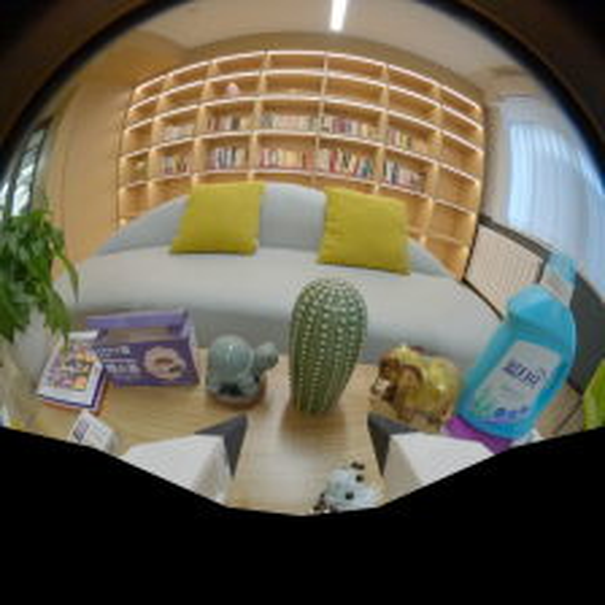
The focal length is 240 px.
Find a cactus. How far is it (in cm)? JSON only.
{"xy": [328, 325], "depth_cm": 22.4}
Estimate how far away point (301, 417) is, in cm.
29.1
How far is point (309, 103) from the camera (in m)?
1.58
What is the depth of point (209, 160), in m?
1.98
